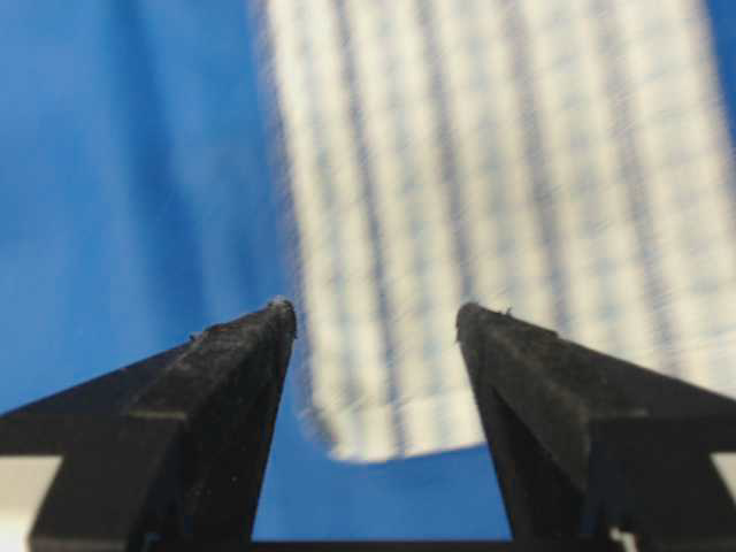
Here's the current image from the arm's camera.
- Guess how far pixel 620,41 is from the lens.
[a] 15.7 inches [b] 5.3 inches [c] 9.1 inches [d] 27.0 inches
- [c]
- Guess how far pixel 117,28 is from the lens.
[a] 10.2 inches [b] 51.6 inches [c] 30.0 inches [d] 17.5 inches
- [a]
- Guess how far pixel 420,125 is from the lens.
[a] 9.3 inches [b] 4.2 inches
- [a]
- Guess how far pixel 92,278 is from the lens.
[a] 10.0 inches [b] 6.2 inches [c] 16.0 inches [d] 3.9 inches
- [a]
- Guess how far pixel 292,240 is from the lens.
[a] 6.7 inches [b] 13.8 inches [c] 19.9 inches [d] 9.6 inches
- [d]
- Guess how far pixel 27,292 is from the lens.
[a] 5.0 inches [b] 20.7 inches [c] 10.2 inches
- [c]
